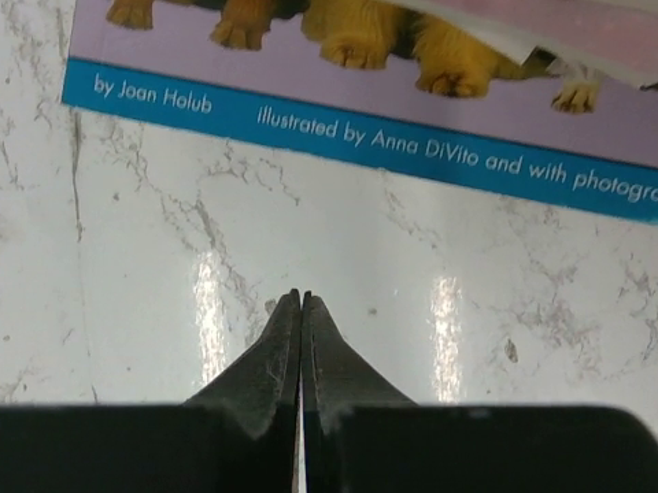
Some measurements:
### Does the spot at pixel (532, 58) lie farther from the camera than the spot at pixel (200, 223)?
no

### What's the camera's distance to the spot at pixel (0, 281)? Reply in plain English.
0.31m, roughly.

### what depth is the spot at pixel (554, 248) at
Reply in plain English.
It's about 0.28m away.

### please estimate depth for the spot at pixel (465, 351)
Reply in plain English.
Estimated at 0.29m.

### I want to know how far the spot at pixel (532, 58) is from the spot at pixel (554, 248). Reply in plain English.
roughly 0.19m

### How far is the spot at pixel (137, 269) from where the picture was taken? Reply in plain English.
Its depth is about 0.30m.

